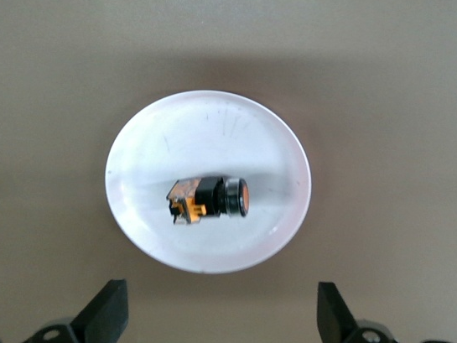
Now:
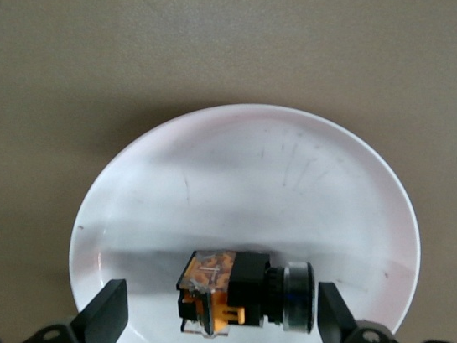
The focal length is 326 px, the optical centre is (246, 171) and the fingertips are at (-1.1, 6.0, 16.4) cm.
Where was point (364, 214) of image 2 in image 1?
[276, 147]
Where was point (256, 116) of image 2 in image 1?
[199, 96]
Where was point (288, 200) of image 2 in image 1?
[228, 143]
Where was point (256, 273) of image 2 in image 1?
[210, 186]
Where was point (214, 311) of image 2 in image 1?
[189, 209]
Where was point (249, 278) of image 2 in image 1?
[206, 189]
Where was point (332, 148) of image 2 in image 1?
[249, 108]
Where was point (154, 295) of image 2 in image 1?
[158, 209]
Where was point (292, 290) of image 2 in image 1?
[229, 194]
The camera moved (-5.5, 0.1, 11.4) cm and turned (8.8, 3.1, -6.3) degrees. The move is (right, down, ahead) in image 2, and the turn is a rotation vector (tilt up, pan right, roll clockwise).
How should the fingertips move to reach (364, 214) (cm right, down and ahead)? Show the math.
In image 1: (276, 147)
Lens distortion: small
With the camera's turn undone = (276, 147) rotated by (-8.8, -3.1, 6.3) degrees = (258, 200)
Disparity in x = 258 - 364 = -106 px
Pixels from centre = 258 - 246 = 12 px
Depth = (focal length · move right - pixels from centre · move ahead) / disparity = (326 · (-5.5) - 12 · 11.4) / (-106) = (-1793 - 136.8) / (-106) = -1929.8 / (-106) = 18.2 cm
Right of the camera = (x - centre x) · depth / focal length = (364 - 246) · 18.2 / 326 = 6.6 cm
Down from the camera = (y - centre y) · depth / focal length = (214 - 171) · 18.2 / 326 = 2.4 cm
Offset = (right, down, depth) - fingertips = (6.6, 2.4, 18.2) - (-1.1, 6.0, 16.4) = (7.7, -3.6, 1.8) cm
Would the fingertips close on that exact spot? no
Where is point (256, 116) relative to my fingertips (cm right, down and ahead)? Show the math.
In image 1: (199, 96)
Lens distortion: small
With the camera's turn undone = (199, 96) rotated by (-8.8, -3.1, 6.3) degrees = (188, 141)
Disparity in x = 188 - 256 = -68 px
Pixels from centre = 188 - 246 = -58 px
Depth = (focal length · move right - pixels from centre · move ahead) / disparity = (326 · (-5.5) - (-58) · 11.4) / (-68) = (-1793 - (-661.2)) / (-68) = -1131.8 / (-68) = 16.6 cm
Right of the camera = (x - centre x) · depth / focal length = (256 - 246) · 16.6 / 326 = 0.5 cm
Down from the camera = (y - centre y) · depth / focal length = (116 - 171) · 16.6 / 326 = -2.8 cm
Offset = (right, down, depth) - fingertips = (0.5, -2.8, 16.6) - (-1.1, 6.0, 16.4) = (1.6, -8.8, 0.2) cm
Would the fingertips close on that exact spot? no
